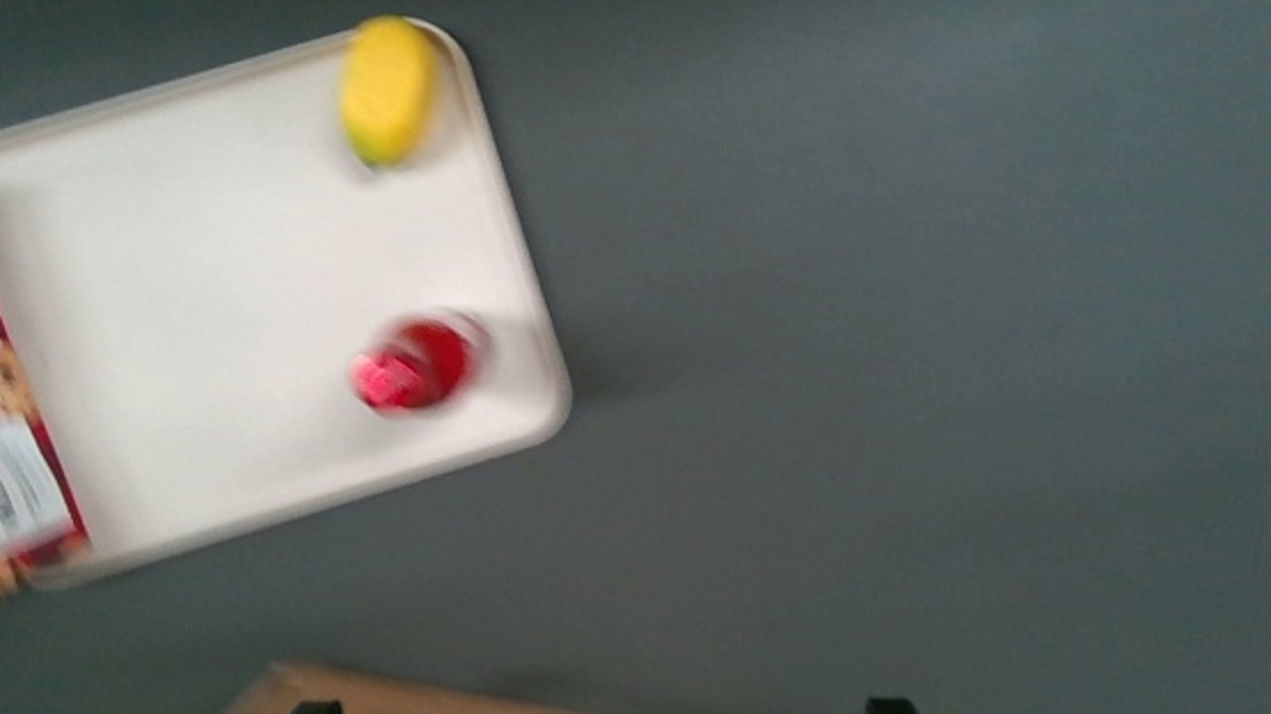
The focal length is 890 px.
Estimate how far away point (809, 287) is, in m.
0.574
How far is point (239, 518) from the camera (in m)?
0.566
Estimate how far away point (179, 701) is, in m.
0.582
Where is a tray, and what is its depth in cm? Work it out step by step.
Pixel: (191, 250)
Edge pixels: (24, 360), (514, 213)
Span in pixels = sqrt((514 - 24)^2 + (360 - 213)^2) = 512 px
Physical span ≈ 31.6 cm
Depth = focal length * physical span / span in pixels = 890 * 31.6 / 512 = 54.9 cm
